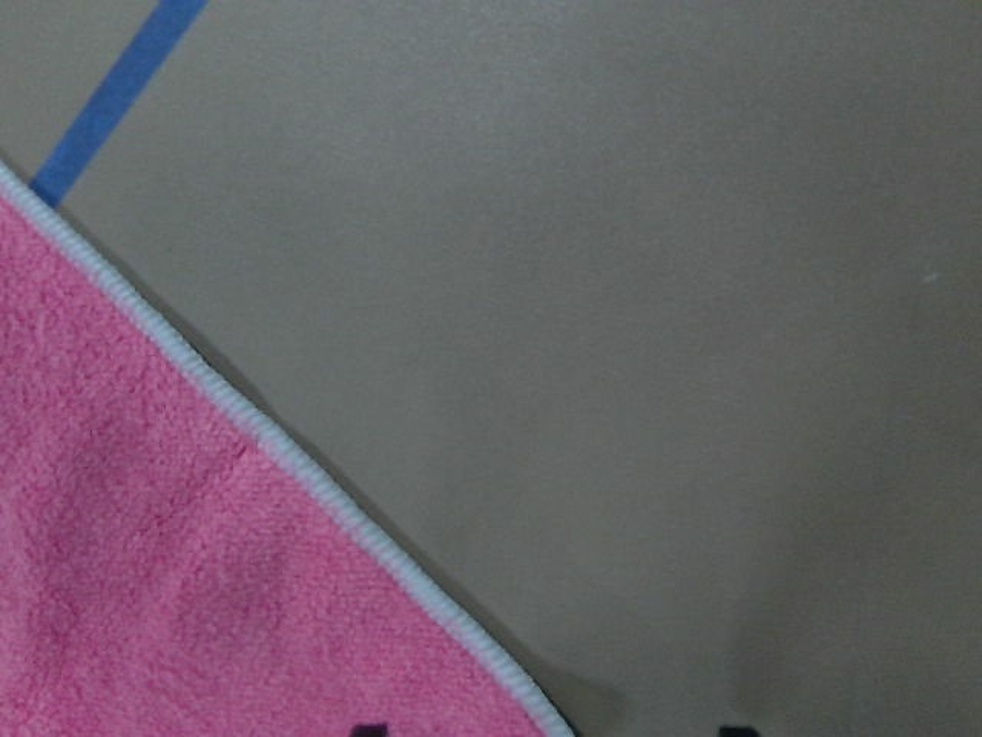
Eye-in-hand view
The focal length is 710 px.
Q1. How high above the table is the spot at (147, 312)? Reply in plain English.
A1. Its height is 0.0 cm.

